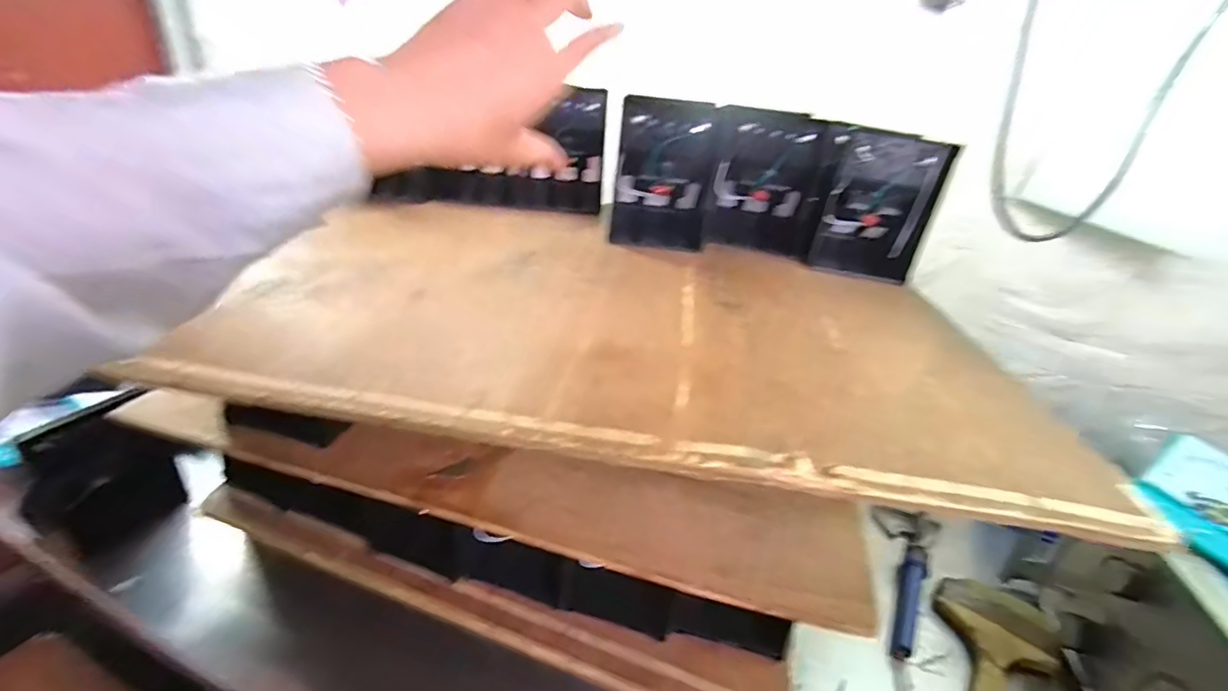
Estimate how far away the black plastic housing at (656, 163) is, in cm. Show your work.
Edge pixels: (672, 98), (655, 247)
True size ≈ 15.5 cm
Size in the image = √((672 − 655)² + (247 − 98)²) = 150 px
Focal length ≈ 520 px
Depth = focal length × true size ÷ size in the image = 520 × 15.5 ÷ 150 = 53.7 cm
